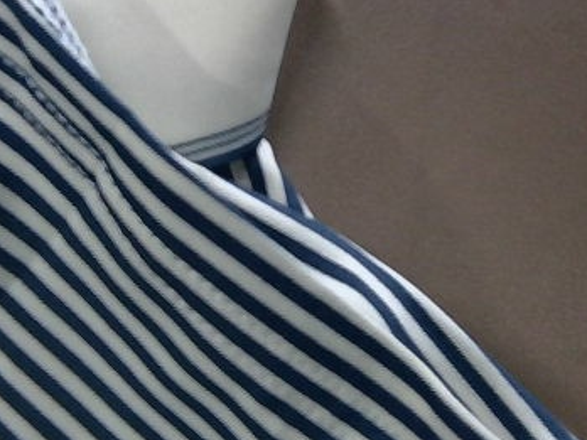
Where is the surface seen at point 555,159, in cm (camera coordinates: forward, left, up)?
(16.1, -5.3, 1.2)

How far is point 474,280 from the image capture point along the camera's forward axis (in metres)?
0.157

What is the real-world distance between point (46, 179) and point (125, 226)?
1.8 centimetres

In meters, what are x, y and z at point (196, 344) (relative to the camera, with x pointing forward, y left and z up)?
(0.144, 0.018, -0.023)

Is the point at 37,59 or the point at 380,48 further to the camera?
the point at 380,48

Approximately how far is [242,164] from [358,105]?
0.028 meters

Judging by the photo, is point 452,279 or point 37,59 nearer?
point 37,59

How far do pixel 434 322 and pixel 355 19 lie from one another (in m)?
0.063

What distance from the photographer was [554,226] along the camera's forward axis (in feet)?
0.524

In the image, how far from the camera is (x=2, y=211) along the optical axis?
0.473ft

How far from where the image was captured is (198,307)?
14.2 cm

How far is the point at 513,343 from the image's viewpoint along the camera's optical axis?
0.157 meters

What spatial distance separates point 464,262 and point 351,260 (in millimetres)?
26

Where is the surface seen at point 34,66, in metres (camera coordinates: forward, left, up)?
(0.137, 0.046, 0.027)

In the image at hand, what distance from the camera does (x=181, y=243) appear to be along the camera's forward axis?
13.9 centimetres

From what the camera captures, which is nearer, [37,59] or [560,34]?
[37,59]

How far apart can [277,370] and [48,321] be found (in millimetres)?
44

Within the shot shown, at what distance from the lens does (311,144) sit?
157 millimetres

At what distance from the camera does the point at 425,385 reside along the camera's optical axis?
0.141 metres

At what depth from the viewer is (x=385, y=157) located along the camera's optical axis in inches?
6.22

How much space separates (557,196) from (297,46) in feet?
0.199
